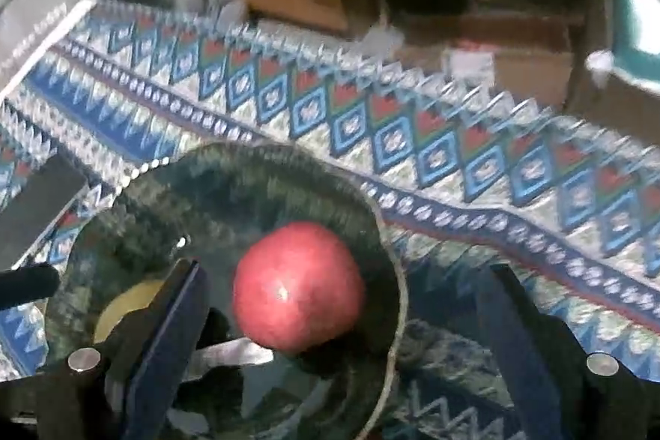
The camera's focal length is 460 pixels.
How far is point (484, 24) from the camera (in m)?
0.707
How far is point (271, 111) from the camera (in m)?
0.370
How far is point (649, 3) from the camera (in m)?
0.412
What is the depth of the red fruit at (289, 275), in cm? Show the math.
True span ≈ 6.1 cm
Edge pixels: (272, 232), (317, 344)
Span in pixels = √((317 - 272)² + (344 - 232)²) = 121 px
Depth = focal length × true span / span in pixels = 460 × 6.1 / 121 = 23.2 cm
